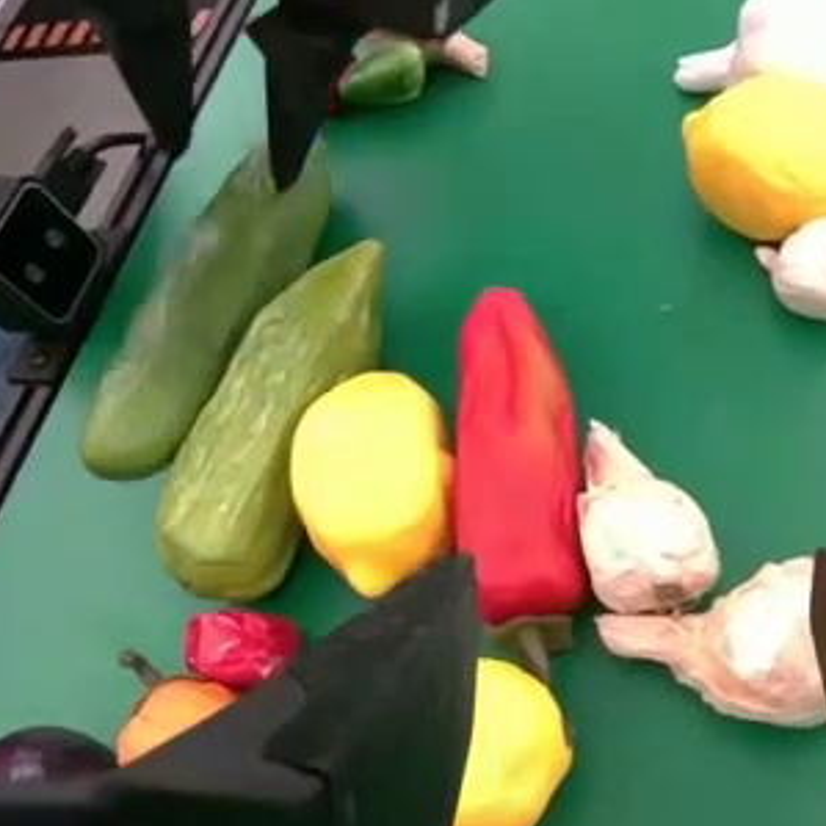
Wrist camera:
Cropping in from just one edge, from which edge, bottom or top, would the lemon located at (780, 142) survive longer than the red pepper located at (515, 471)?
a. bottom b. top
a. bottom
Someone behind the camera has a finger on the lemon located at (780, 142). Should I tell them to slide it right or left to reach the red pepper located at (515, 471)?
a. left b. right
a. left
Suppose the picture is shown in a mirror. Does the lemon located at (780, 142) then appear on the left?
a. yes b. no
a. yes
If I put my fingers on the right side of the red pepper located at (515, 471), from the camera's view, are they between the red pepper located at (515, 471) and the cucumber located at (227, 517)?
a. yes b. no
b. no
